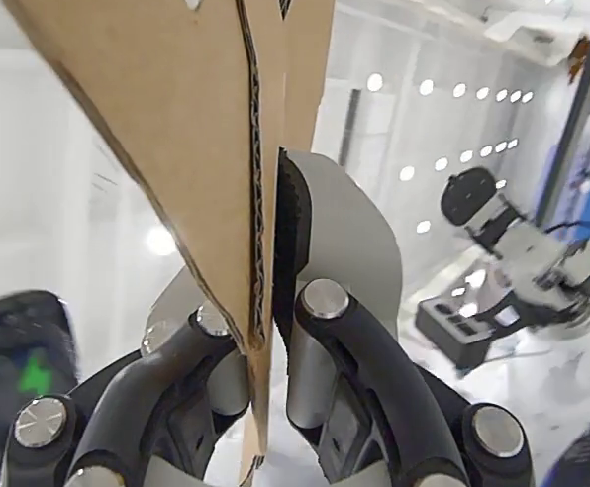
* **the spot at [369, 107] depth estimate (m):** 5.08
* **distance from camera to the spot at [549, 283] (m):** 0.44
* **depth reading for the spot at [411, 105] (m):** 5.60
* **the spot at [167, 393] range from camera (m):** 0.08
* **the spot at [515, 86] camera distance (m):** 6.25
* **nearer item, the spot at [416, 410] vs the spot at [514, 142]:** spot at [416, 410]
